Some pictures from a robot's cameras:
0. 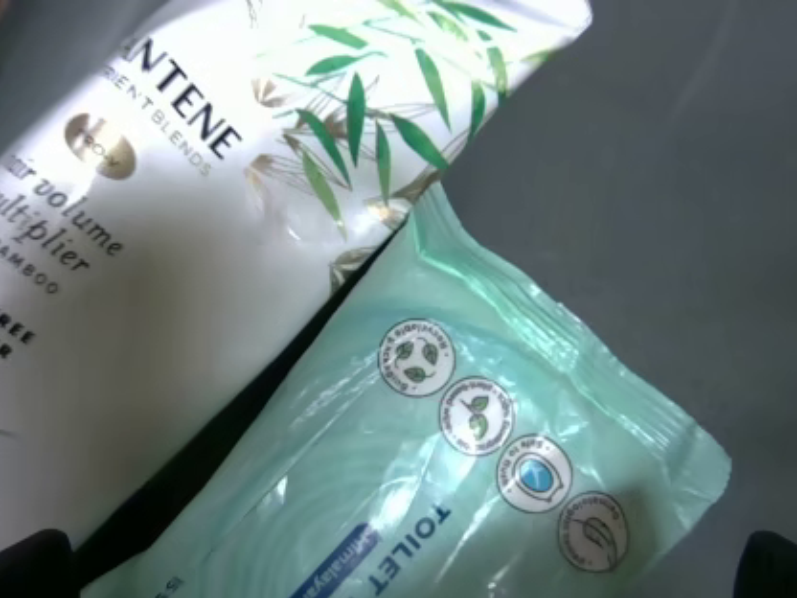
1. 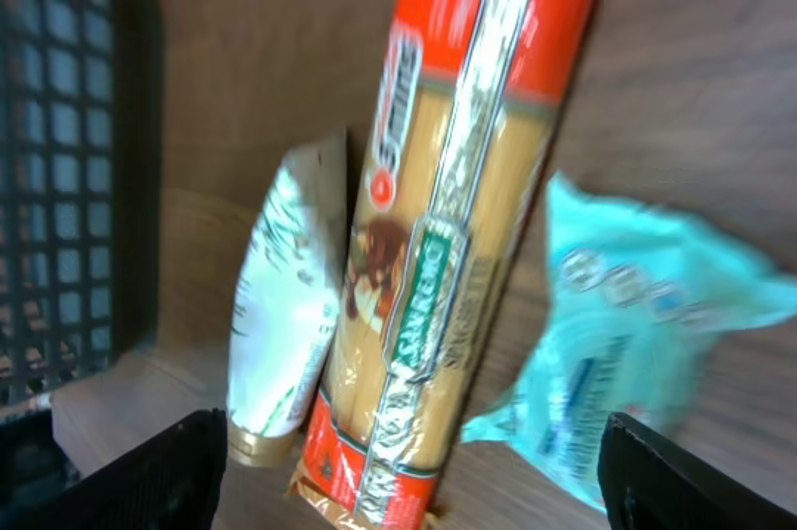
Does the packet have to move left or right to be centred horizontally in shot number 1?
left
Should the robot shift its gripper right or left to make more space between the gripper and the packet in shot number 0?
right
